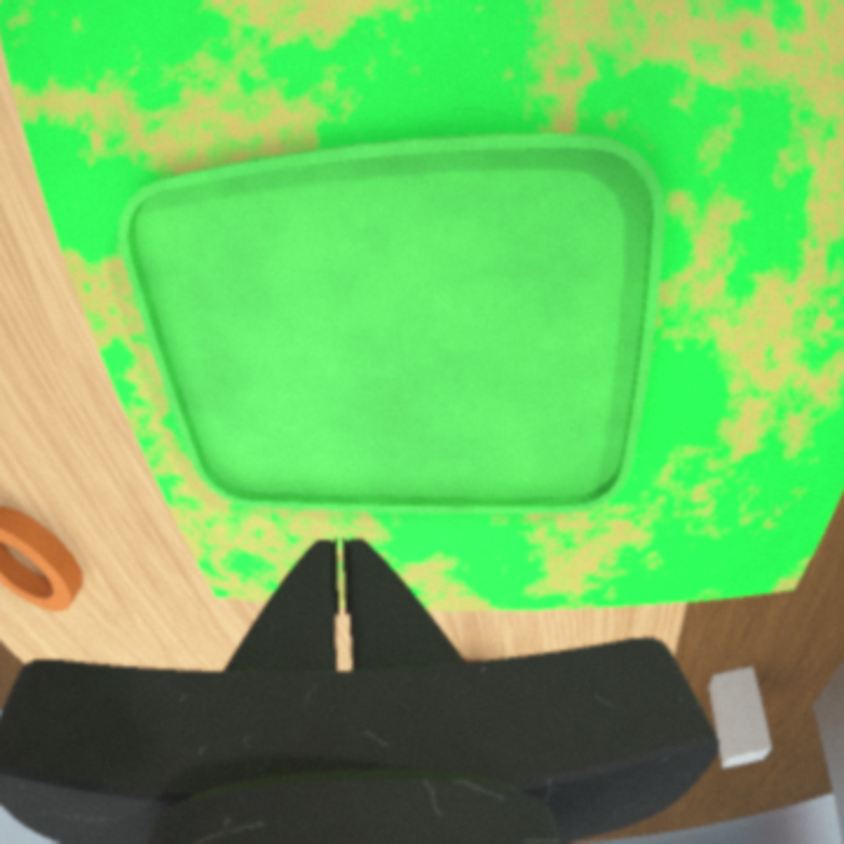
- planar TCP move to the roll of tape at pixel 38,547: Left by 10 inches; down by 7 inches.
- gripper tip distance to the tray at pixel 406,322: 5 inches.
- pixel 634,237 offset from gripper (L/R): Right by 5 inches.
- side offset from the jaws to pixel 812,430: Right by 10 inches.
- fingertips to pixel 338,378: 5 inches.
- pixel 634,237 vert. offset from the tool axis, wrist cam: Up by 3 inches.
